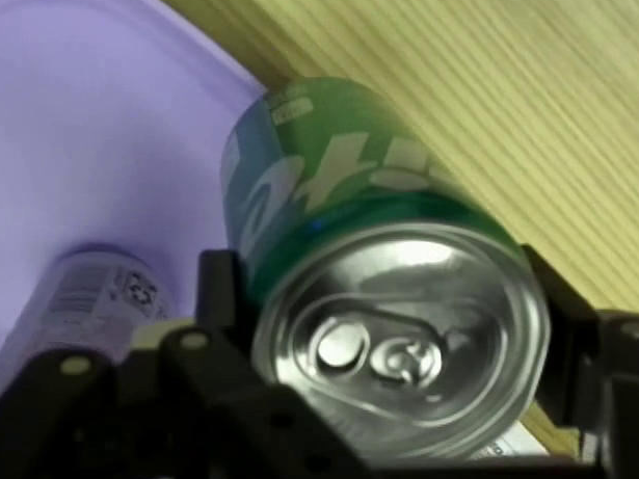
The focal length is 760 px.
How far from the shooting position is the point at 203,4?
0.820 ft

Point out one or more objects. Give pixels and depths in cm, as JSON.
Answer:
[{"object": "purple dish", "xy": [4, 144], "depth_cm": 26.3}]

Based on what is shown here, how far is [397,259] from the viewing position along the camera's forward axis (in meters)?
0.136

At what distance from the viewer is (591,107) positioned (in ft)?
0.898

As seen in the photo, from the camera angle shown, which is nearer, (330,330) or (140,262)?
(330,330)

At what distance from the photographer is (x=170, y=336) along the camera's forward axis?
0.122 meters

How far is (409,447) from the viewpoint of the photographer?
0.149m

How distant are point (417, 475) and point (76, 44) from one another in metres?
0.204

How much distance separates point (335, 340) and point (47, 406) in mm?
55

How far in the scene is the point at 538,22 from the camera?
26.0 centimetres

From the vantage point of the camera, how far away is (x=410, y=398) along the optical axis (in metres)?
0.145

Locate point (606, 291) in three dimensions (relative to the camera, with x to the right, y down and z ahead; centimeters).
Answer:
(10.8, 1.9, 30.5)

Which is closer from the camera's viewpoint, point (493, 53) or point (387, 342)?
point (387, 342)

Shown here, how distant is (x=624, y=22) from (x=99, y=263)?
19.7 cm

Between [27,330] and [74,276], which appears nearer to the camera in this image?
[27,330]

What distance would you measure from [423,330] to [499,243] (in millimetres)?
20

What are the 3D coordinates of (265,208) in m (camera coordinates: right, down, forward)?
(-0.012, -0.007, 0.160)

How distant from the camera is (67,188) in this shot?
0.890ft
